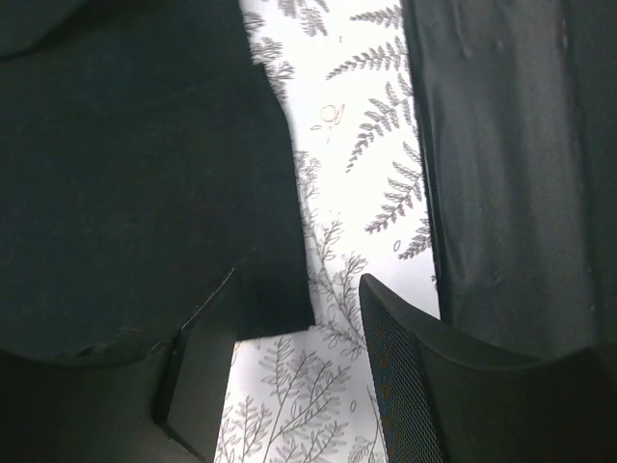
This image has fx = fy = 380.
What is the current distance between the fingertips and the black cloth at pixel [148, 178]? roughly 8.7 cm
